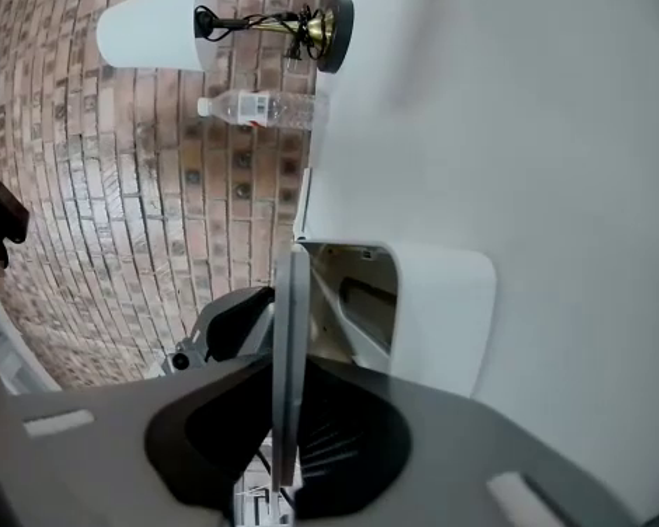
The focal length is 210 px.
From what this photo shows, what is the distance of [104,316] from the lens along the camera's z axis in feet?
1.70

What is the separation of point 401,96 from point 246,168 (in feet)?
1.36

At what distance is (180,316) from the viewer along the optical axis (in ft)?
1.98

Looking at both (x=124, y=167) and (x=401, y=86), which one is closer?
(x=401, y=86)

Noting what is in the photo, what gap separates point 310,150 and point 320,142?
0.284ft

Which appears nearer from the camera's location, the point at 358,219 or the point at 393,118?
the point at 393,118

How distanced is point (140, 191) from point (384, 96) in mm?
579

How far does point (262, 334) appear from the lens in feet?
0.57

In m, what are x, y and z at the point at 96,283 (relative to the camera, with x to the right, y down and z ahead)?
(-0.776, 0.083, 0.457)

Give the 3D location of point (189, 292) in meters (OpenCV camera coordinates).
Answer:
(-0.430, 0.096, 0.570)

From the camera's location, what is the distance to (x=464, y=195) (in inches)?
4.32

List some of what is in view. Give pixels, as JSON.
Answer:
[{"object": "desk lamp", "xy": [173, 25]}, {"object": "water bottle", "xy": [255, 108]}, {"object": "lid", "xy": [290, 320]}]

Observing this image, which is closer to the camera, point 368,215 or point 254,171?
point 368,215

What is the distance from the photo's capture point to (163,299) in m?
0.56

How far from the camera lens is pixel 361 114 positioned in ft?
0.71

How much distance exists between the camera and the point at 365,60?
186 millimetres

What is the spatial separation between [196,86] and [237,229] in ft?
1.21

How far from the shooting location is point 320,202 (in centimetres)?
38.4
